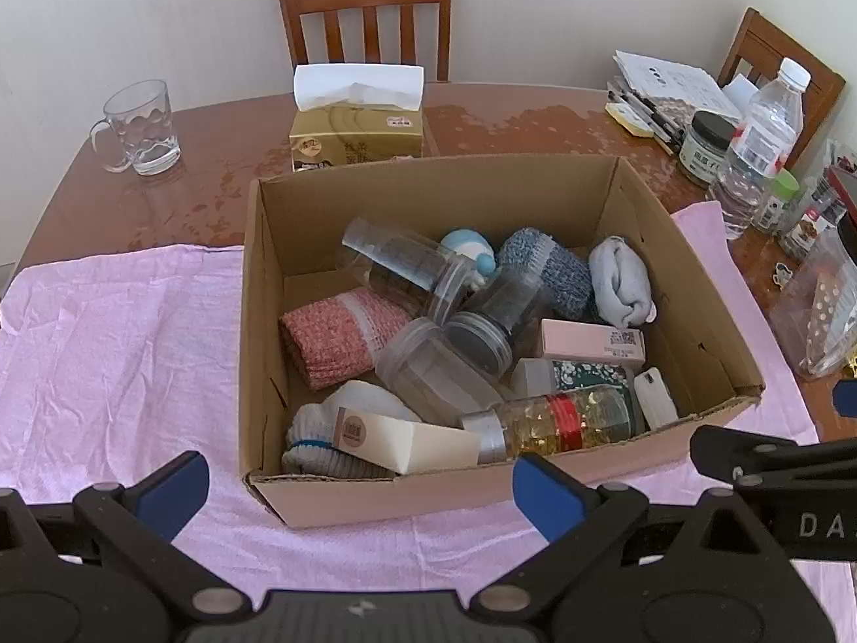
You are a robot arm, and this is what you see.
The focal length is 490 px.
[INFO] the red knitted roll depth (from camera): 329 mm
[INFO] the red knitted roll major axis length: 86 mm
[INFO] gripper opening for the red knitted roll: 61 mm
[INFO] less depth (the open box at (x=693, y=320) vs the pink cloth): The open box
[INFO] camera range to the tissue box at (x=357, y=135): 437 mm
